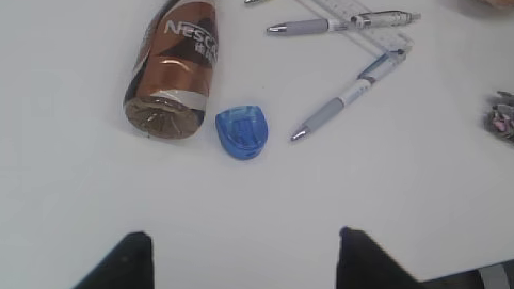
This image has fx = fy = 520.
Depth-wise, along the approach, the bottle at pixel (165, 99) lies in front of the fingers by 23.4 cm.
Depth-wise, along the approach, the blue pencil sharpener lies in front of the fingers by 26.9 cm.
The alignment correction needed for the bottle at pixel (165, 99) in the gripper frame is 5.1 cm to the left and 3.3 cm down.
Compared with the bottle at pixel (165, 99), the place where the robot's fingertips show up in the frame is lower.
